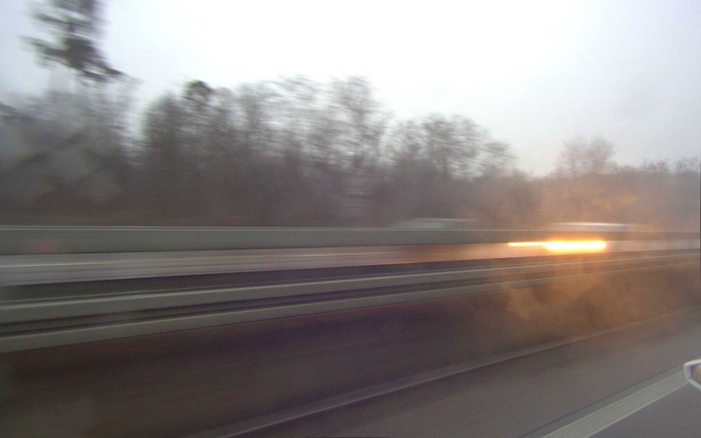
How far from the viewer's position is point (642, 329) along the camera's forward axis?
523 centimetres

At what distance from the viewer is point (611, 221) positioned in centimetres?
1365

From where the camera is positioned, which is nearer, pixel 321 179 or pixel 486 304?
pixel 486 304

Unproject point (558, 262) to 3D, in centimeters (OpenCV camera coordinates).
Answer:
(345, 67, 604)

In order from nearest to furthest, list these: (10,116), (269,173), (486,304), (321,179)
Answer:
(486,304)
(269,173)
(321,179)
(10,116)

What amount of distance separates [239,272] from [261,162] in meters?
27.9

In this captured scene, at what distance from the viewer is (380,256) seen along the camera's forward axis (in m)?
4.81

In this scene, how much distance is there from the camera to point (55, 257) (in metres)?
2.72

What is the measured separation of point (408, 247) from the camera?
15.5ft

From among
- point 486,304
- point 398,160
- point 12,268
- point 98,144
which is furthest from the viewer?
point 398,160

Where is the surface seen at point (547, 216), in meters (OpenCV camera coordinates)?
(26.32, -0.63, 48.71)

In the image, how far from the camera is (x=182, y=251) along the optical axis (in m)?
2.99

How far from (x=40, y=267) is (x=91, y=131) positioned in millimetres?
45429

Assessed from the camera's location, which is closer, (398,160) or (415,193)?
(415,193)

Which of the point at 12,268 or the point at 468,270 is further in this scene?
the point at 468,270

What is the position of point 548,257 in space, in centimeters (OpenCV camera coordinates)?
(364, 65, 672)

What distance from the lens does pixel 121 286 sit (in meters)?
3.41

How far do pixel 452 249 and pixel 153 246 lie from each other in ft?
12.8

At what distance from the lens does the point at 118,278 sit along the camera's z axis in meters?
3.41

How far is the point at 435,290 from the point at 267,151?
91.5 ft

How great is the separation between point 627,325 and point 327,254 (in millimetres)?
4445

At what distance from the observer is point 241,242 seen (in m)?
3.41

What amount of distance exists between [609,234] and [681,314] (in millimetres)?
1704
